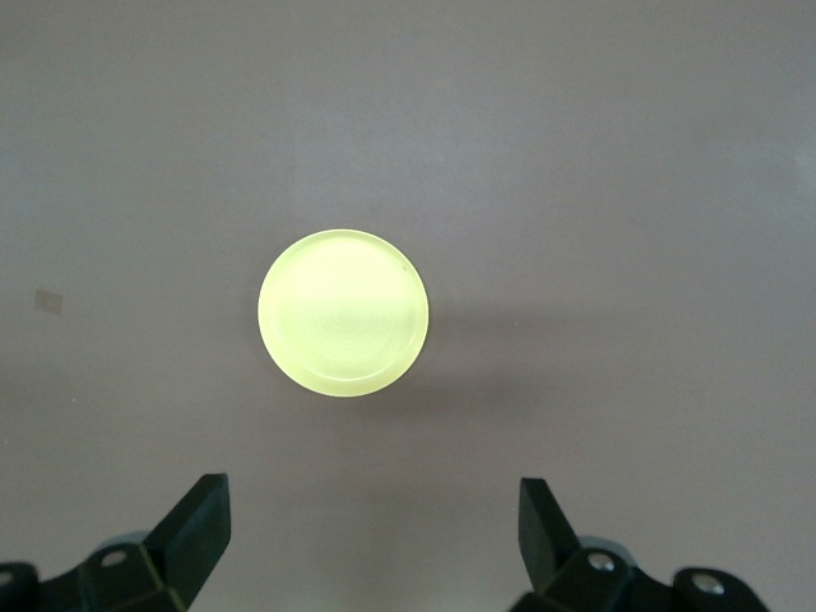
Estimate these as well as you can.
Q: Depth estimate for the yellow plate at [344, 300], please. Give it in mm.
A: 549
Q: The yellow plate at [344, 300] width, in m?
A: 0.187
